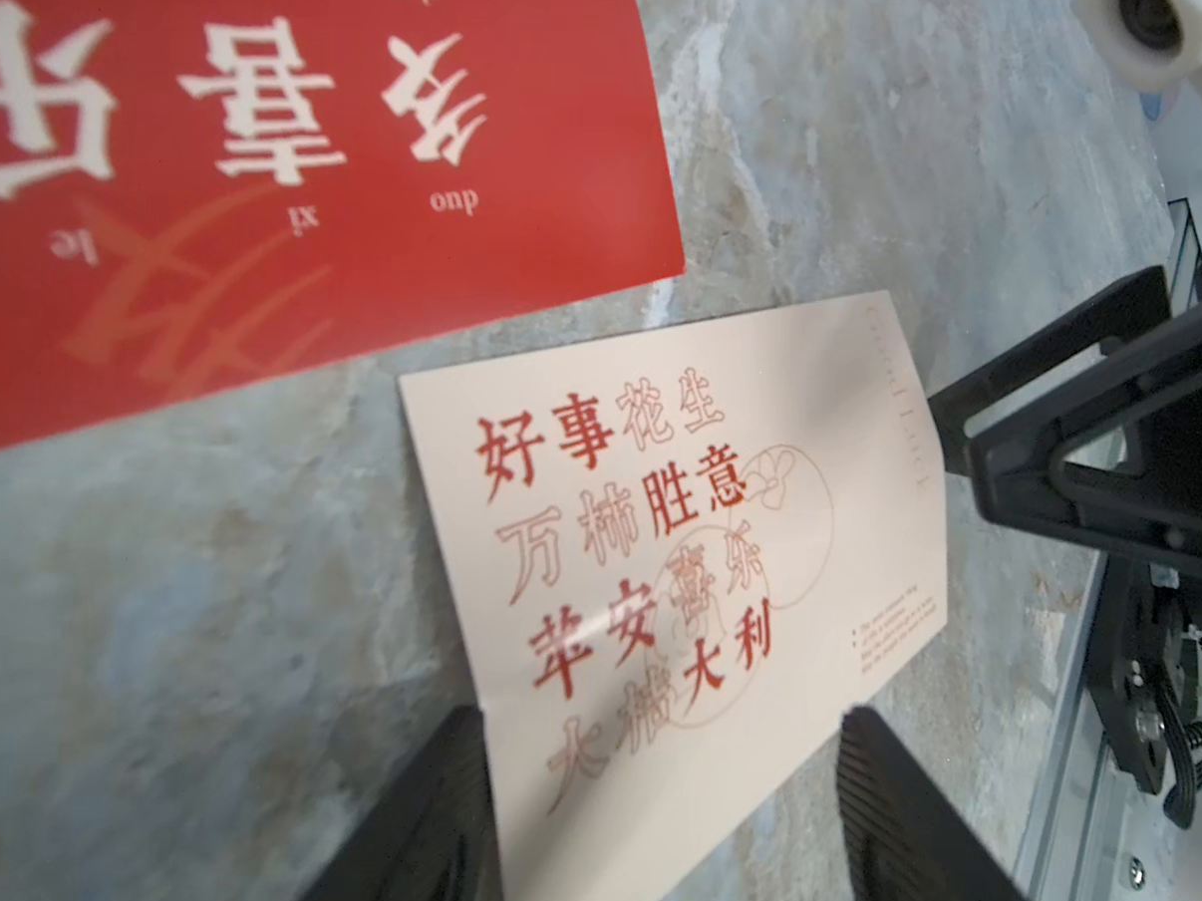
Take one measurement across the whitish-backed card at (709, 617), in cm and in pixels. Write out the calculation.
Physical size ≈ 9.1 cm
Edges: (652, 332), (749, 812)
Apparent size = √((749 - 652)² + (812 - 332)²) = 490 px
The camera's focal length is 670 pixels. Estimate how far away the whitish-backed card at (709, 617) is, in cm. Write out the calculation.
Distance from the camera = focal length × physical size / apparent size = 670 × 9.1 / 490 = 12.4 cm
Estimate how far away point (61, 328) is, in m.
0.073
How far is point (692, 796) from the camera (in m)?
0.123
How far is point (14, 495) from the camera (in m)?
0.070
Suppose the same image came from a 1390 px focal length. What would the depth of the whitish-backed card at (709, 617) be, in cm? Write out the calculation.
Distance from the camera = focal length × physical size / apparent size = 1390 × 9.1 / 490 = 25.8 cm
